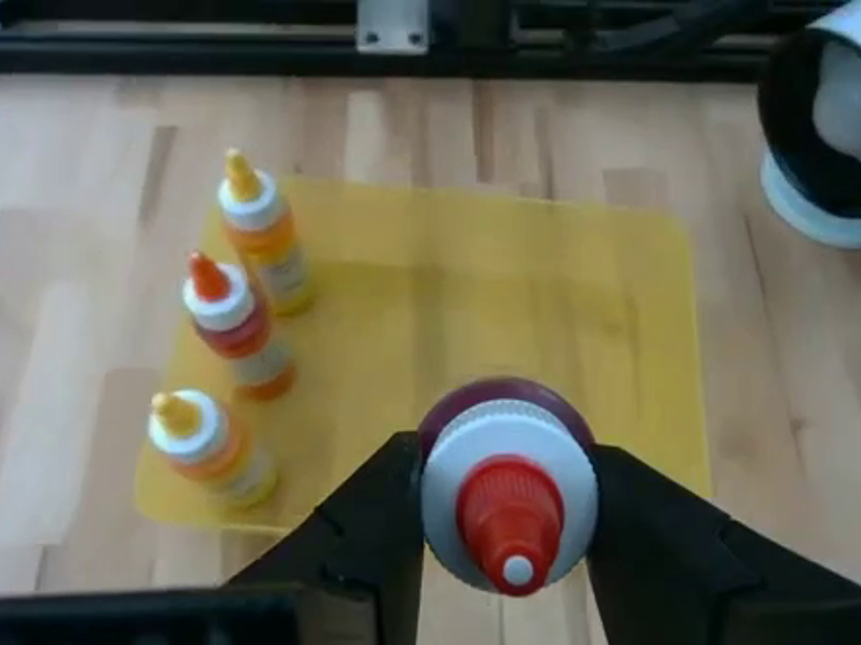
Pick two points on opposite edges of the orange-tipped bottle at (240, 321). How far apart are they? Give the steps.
True size ≈ 3.1 cm
Endpoints: (206, 343), (265, 306)
Size in pixels = √((265 − 206)² + (343 − 306)²) = 70 px
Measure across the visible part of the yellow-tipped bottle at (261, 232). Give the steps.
True size ≈ 3.0 cm
Endpoints: (232, 241), (292, 223)
Size in pixels = √((292 − 232)² + (241 − 223)²) = 63 px
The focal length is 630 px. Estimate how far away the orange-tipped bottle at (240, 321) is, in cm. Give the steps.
Distance from the camera = focal length × true size / size in pixels = 630 × 3.1 / 70 = 27.9 cm
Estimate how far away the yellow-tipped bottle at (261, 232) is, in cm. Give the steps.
Distance from the camera = focal length × true size / size in pixels = 630 × 3.0 / 63 = 30.0 cm
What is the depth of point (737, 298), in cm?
39.7
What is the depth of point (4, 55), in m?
0.431
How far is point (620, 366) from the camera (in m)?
0.374
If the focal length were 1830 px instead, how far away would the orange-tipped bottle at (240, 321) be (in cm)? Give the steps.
Distance from the camera = focal length × true size / size in pixels = 1830 × 3.1 / 70 = 81.0 cm
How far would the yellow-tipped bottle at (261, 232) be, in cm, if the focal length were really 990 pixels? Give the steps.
Distance from the camera = focal length × true size / size in pixels = 990 × 3.0 / 63 = 47.1 cm
